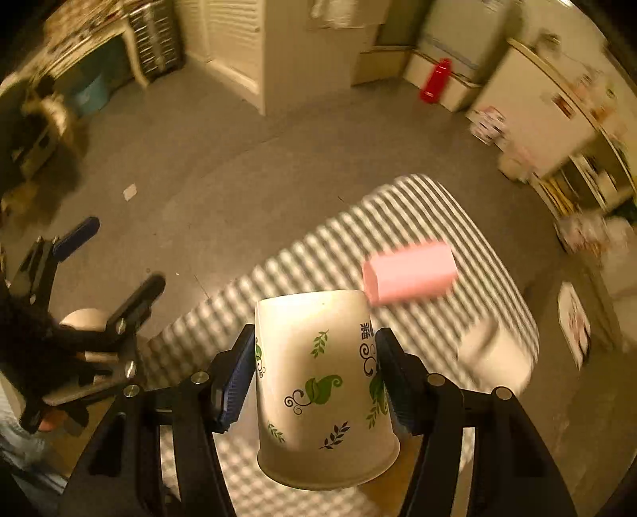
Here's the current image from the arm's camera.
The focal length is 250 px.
In this picture, how far from the camera is the spot at pixel (454, 301)?
A. 287 millimeters B. 131 millimeters C. 60 millimeters D. 27 millimeters
Answer: A
Okay, the white paper cup near (323, 390) versus the striped tablecloth near (418, 211): which one's closer to the camera?
A. the white paper cup B. the striped tablecloth
Answer: A
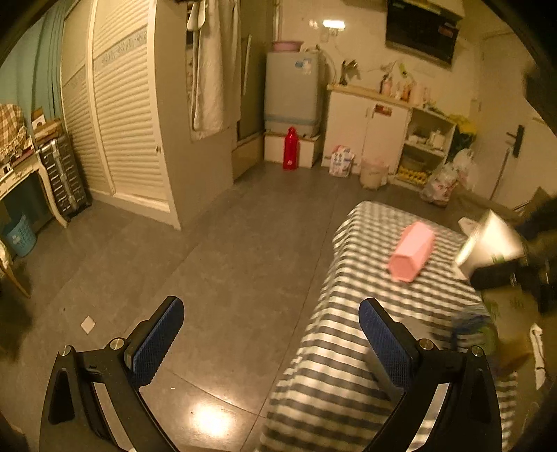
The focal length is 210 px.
In this picture, how far from the camera is the striped table near (348, 382)?
A. 173 millimeters B. 257 millimeters
Answer: A
Okay, the spot at pixel (374, 396) versus the spot at pixel (362, 216): which one's closer to the camera?
A. the spot at pixel (374, 396) B. the spot at pixel (362, 216)
Answer: A
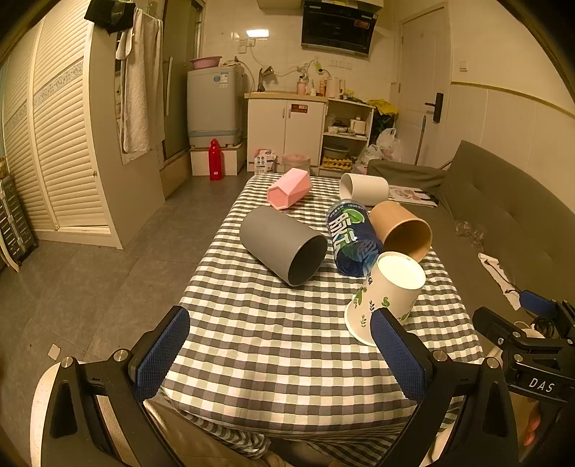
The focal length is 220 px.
In this picture, how far from the camera is the blue bottle near (354, 239)?
A. 364 millimeters B. 176 millimeters C. 253 millimeters D. 523 millimeters
Answer: C
Okay, the white cup near (365, 189) versus the grey cup near (284, 246): which one's closer to the camera?
A. the white cup B. the grey cup
Answer: B
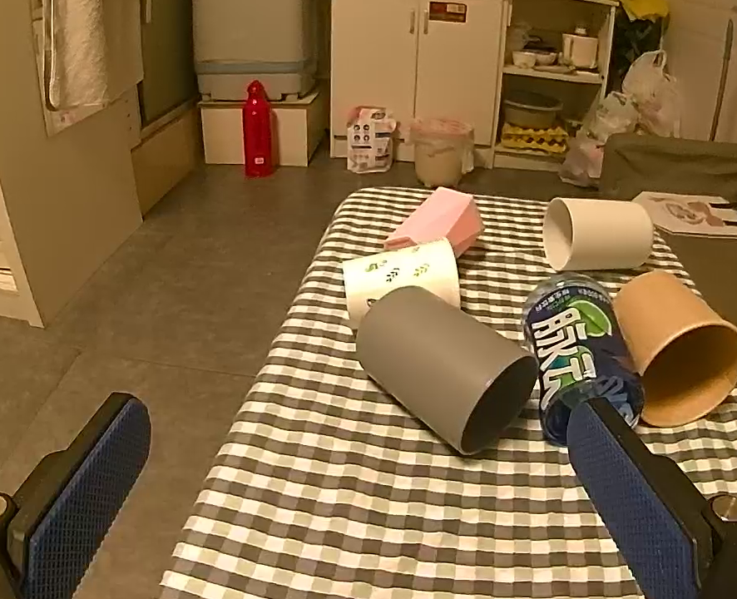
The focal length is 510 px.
In this picture, how far from the camera is the checkered table near (376, 557)?
A. 114 millimeters B. 239 millimeters C. 54 millimeters D. 26 millimeters
Answer: B
Okay, the pink cup near (434, 221) versus the patterned white cup near (400, 280): which one's closer to the camera?
A. the patterned white cup B. the pink cup
Answer: A
